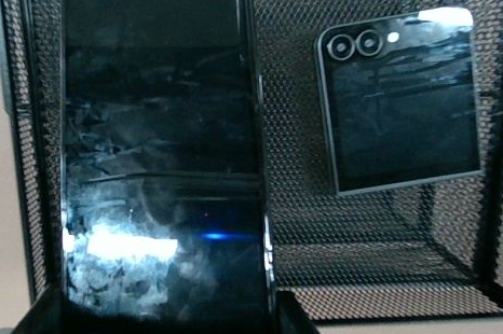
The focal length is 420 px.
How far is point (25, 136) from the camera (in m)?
0.20
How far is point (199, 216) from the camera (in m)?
0.14
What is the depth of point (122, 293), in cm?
13.8
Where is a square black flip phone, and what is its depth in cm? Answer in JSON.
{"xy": [396, 75], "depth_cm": 19.7}
